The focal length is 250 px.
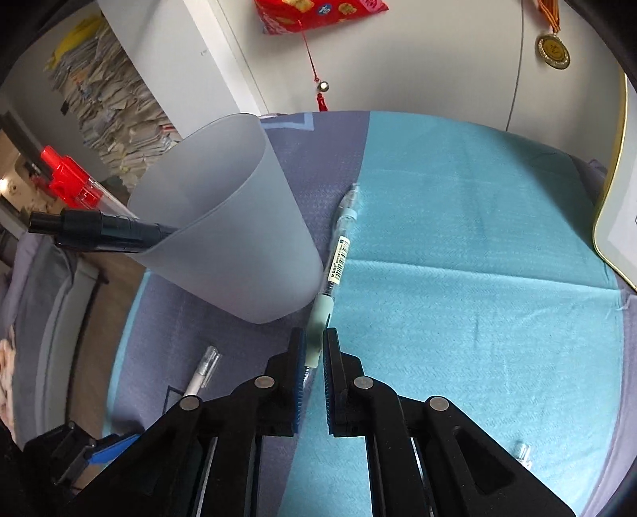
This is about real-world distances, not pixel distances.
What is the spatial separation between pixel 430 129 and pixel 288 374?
0.24m

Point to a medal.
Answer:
(552,49)

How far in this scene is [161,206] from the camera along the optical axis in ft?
0.32

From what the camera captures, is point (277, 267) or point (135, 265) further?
point (135, 265)

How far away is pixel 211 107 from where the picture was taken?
16.53 inches

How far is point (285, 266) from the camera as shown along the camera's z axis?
0.10 metres

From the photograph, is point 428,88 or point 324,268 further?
point 428,88

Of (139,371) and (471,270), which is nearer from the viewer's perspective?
(471,270)

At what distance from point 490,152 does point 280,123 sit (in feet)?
0.75

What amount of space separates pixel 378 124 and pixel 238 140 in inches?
6.91

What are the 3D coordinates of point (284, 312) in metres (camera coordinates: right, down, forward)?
(-0.018, 0.023, 0.140)

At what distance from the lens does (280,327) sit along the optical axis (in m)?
0.14

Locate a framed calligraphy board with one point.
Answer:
(621, 222)

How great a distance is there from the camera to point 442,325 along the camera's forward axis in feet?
0.40

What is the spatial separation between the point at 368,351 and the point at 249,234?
0.09 meters

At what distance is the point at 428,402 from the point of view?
0.07 meters

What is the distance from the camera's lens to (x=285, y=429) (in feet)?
0.21

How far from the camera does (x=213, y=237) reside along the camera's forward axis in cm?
6.9

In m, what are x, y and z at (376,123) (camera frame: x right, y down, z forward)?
(0.060, -0.150, 0.211)
